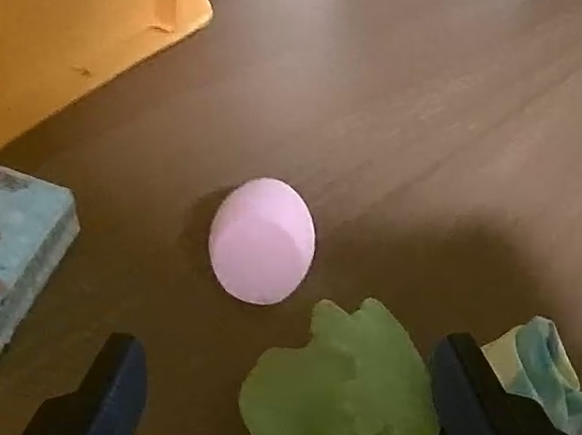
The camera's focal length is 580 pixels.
- If the frame were rotated by two half-turns, where would the rolled pastel sock at 541,370 sit relative to the green soft frog toy, right or left?
- Right.
- A graduated filter darkens the photo progressively toward its bottom edge. Which of the pink egg-shaped sponge or the rolled pastel sock at 541,370 gets darkened more?
- The rolled pastel sock.
- Suppose a camera move to centre the rolled pastel sock at 541,370 is too small. Which side of centre will the rolled pastel sock at 541,370 still be on, left or right?
- Right.
